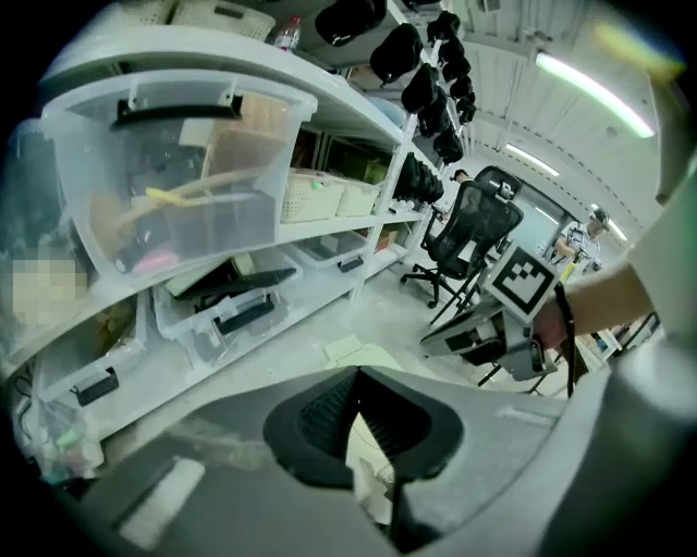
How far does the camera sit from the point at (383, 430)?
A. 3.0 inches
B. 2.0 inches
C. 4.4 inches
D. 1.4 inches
A. 3.0 inches
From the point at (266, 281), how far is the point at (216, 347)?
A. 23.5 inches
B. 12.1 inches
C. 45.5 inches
B. 12.1 inches
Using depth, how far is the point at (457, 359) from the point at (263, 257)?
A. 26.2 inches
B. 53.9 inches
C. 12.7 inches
B. 53.9 inches
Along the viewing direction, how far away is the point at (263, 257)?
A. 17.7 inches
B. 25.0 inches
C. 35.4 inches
B. 25.0 inches
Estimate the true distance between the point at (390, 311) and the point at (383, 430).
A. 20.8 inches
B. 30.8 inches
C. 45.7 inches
C. 45.7 inches
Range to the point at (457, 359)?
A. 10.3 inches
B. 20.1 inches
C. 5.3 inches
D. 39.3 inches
D. 39.3 inches
